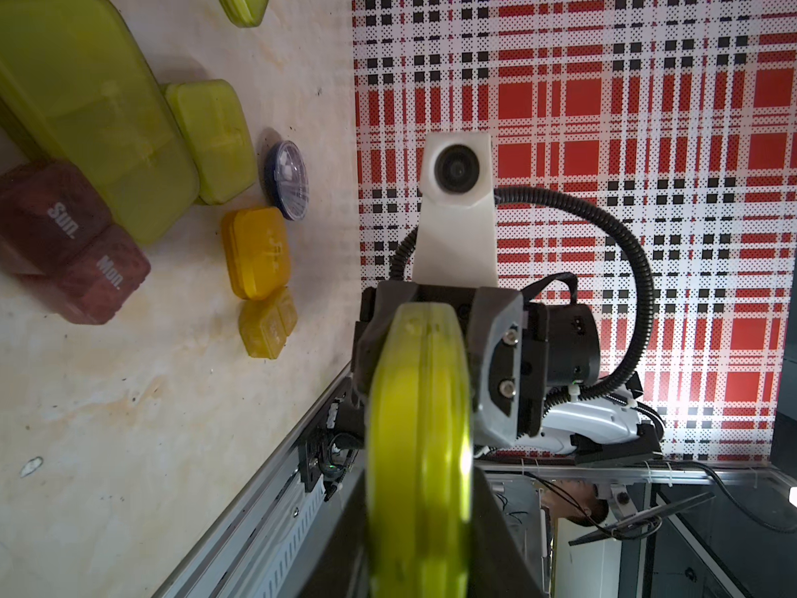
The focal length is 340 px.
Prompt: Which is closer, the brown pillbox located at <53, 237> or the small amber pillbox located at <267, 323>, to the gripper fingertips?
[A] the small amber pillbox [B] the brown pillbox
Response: [B]

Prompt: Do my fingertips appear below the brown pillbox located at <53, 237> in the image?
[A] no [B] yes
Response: [B]

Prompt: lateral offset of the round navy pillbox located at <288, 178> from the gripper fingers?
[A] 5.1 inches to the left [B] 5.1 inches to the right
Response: [A]

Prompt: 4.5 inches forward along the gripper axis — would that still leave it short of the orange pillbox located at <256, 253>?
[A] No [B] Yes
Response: [B]

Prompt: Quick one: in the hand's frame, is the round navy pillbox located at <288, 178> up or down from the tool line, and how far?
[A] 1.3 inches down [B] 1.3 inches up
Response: [B]

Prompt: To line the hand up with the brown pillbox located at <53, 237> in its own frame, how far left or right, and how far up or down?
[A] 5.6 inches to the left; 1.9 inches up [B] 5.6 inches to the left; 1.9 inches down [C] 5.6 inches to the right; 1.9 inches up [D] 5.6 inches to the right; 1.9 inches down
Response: [A]

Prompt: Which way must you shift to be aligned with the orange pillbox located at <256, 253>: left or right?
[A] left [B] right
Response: [A]

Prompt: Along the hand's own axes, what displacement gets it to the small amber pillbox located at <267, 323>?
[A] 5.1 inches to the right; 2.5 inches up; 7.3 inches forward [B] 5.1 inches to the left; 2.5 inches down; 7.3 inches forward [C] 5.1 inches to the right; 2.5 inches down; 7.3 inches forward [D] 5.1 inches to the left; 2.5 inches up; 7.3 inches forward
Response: [B]

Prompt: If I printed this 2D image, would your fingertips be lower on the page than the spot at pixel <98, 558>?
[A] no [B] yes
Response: [A]

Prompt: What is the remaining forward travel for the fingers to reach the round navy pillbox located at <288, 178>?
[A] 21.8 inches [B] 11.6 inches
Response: [B]

